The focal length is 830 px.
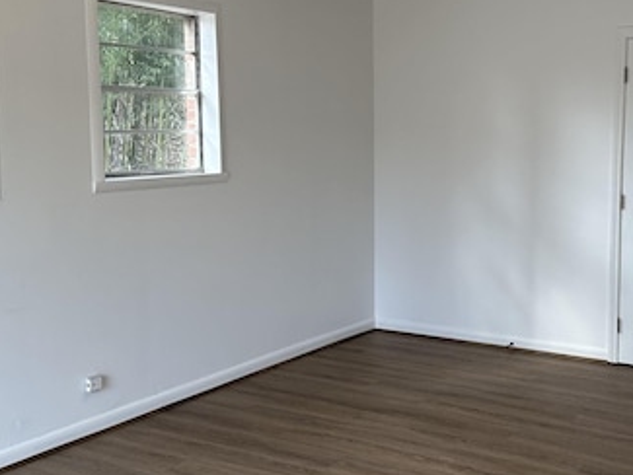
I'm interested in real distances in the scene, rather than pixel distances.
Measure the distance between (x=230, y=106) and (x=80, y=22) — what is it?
108 centimetres

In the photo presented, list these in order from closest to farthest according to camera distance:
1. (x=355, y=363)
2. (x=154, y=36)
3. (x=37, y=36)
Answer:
(x=37, y=36), (x=154, y=36), (x=355, y=363)

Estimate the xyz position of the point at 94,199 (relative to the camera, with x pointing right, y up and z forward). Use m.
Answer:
(-1.07, 0.19, 4.17)

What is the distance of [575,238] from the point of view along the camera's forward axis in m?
5.31

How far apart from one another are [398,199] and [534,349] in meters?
1.47

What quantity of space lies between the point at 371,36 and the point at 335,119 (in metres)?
0.76

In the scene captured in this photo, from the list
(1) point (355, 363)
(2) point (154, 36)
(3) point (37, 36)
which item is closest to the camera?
(3) point (37, 36)

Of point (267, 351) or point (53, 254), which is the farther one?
point (267, 351)

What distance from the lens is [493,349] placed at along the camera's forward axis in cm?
567

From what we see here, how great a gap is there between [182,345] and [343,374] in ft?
3.47

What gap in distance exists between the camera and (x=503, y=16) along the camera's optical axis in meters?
5.43

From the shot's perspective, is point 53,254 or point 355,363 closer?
point 53,254

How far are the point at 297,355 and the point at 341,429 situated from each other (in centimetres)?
135

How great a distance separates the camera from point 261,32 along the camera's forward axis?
5.08m

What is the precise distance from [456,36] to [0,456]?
3.81 metres

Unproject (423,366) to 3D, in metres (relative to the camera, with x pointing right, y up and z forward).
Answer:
(0.70, -0.84, 5.32)

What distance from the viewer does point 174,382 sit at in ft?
15.4

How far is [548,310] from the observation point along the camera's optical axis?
550cm

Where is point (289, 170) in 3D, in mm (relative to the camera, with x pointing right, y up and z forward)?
(-168, 435, 5377)

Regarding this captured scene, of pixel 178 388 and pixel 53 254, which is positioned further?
pixel 178 388

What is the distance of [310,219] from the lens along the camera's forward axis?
559 centimetres

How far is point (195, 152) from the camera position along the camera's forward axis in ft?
15.9

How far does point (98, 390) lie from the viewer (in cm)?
427
